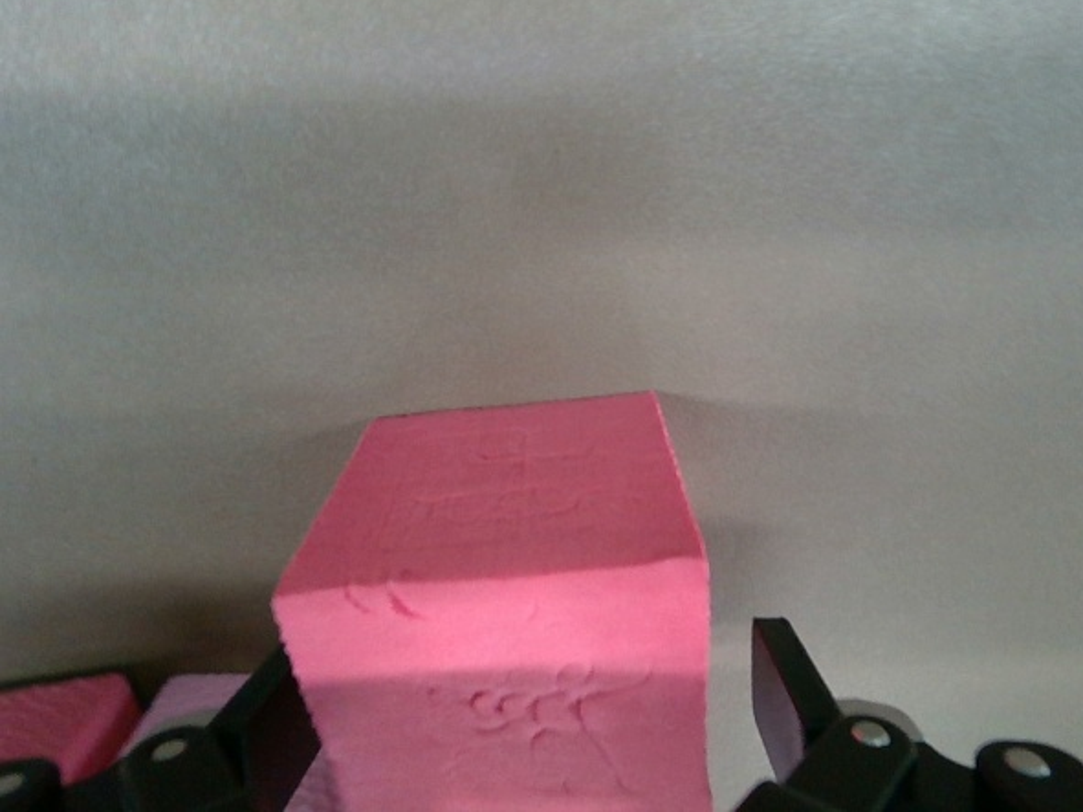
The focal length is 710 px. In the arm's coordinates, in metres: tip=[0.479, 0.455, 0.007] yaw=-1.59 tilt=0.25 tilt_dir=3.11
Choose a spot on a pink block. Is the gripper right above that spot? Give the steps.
Pink block: pixel (490, 602)
Spot straight below the gripper: (545, 612)
Offset right in the image: about -0.003 m
Offset up in the image: about 0.050 m
Image right, in the arm's axes = (cos(yaw), sin(yaw)) = (cos(-1.59), sin(-1.59)) = (-0.019, -1.000)
Image up, in the arm's axes = (-sin(yaw), cos(yaw)) = (1.000, -0.019)
Move = offset right * image right + offset up * image up = -0.003 * (-0.019, -1.000) + 0.050 * (1.000, -0.019) = (0.050, 0.002) m
New position = tip + move = (0.479, 0.455) + (0.050, 0.002) = (0.529, 0.457) m
Length of the move = sqrt(0.050^2 + 0.002^2) = 0.050 m
Lined up (within 0.02 m)? 0.050 >= 0.02, so no
